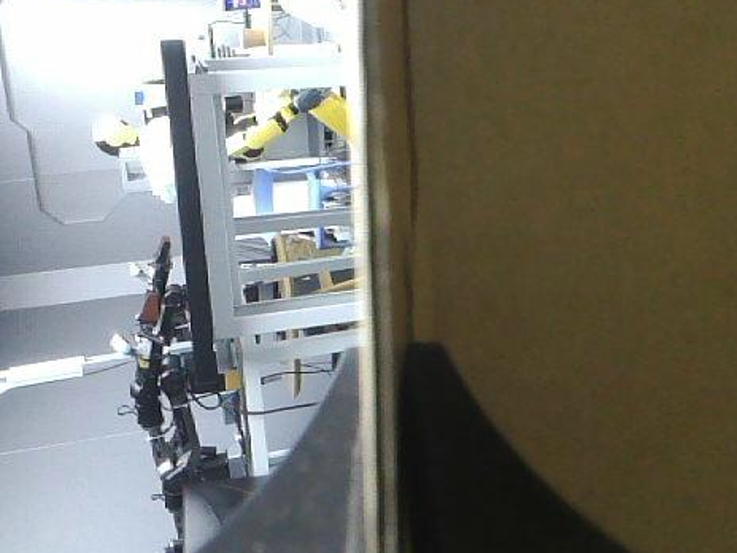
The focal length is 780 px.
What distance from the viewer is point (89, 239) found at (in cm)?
553.8

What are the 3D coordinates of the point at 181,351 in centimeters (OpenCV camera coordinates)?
(-45.0, 18.0, 194.2)

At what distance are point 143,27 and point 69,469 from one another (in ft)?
9.296

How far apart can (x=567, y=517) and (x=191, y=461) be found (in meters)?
2.131

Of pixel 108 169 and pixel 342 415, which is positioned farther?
pixel 108 169

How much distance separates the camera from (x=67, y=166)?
533.8cm

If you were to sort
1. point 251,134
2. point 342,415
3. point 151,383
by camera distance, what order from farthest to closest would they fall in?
point 251,134, point 151,383, point 342,415

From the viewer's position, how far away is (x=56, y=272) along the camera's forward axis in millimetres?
5516

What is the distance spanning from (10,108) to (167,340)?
151.06 inches

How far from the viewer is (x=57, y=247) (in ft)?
18.079

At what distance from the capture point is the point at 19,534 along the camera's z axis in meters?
3.645

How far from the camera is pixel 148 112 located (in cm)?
255.4

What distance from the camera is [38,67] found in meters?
5.087

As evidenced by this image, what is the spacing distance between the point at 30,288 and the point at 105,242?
1.861 ft

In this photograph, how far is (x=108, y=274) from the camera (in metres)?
5.541

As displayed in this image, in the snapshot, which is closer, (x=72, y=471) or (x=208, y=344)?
(x=208, y=344)

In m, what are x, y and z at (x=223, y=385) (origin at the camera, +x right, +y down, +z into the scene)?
(-0.311, 0.231, 1.730)

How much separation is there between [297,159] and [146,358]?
6.596 feet

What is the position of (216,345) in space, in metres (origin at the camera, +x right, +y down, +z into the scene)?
(-0.321, 0.145, 1.701)

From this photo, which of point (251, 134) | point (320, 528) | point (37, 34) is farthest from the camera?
point (37, 34)

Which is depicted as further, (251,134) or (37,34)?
(37,34)

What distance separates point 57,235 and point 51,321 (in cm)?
59.6

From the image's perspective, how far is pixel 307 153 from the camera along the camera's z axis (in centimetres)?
383.9
